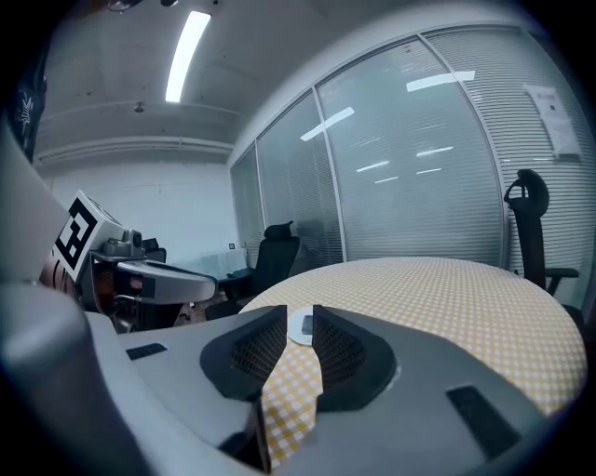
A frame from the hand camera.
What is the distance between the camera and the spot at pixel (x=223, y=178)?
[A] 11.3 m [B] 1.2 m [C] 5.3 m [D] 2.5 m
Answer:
[D]
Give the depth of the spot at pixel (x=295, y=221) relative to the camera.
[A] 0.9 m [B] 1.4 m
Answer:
[B]
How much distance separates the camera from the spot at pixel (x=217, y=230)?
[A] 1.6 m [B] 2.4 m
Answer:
[B]
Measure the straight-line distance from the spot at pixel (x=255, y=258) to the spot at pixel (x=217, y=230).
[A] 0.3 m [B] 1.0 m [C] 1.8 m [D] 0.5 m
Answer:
[B]
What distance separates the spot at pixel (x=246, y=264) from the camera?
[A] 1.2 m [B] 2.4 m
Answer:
[B]
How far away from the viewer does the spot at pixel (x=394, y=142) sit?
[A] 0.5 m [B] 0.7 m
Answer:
[B]
